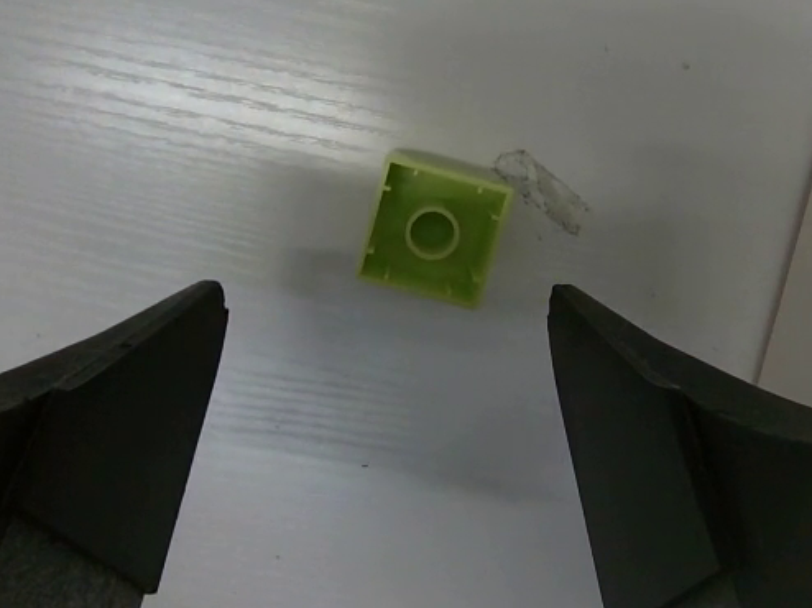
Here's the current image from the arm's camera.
<question>After going 1 centimetre forward, am I still short of the lime green lego? Return JSON.</question>
<answer>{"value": true}</answer>
<question>To grab the lime green lego, do I steer left or right? Return JSON.</question>
<answer>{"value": "right"}</answer>
